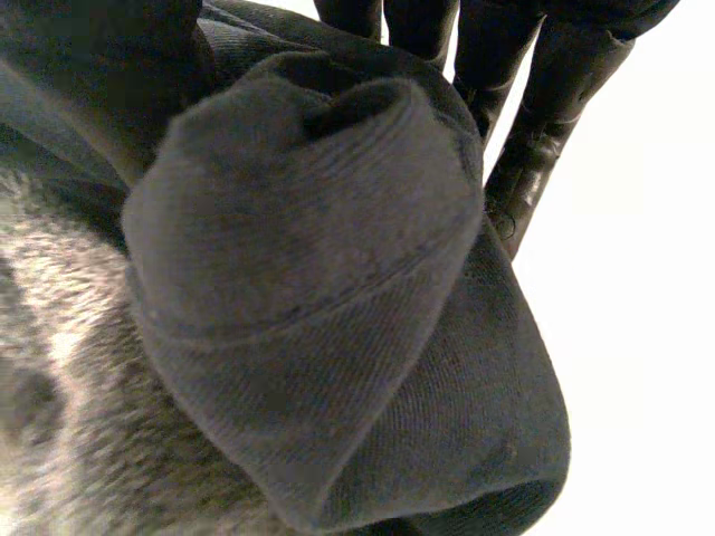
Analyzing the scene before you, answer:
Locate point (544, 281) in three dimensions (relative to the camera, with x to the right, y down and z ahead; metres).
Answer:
(0.227, 0.021, 0.522)

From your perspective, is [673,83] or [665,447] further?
[673,83]

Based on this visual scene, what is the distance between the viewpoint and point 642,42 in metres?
0.58

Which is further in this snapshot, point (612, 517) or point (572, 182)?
point (572, 182)

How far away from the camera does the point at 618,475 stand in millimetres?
463

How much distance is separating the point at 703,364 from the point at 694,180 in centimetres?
21.8

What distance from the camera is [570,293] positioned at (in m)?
0.51

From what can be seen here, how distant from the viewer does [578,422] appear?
48.1 centimetres

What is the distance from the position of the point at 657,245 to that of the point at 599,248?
6.5 cm

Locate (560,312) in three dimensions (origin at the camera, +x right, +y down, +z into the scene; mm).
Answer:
(241, 56, 511)

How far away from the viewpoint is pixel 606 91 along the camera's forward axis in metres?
0.57

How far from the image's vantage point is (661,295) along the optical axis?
0.50 meters

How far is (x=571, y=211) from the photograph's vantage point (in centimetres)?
53.7

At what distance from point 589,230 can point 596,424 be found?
224mm

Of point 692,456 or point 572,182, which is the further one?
point 572,182

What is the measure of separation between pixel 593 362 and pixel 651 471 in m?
0.12

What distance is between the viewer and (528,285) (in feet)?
1.72

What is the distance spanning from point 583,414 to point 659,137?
0.35m

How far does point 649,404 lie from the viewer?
47.4cm

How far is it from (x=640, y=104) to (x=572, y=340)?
319mm

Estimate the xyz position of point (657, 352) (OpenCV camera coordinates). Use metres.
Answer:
(0.338, 0.098, 0.486)
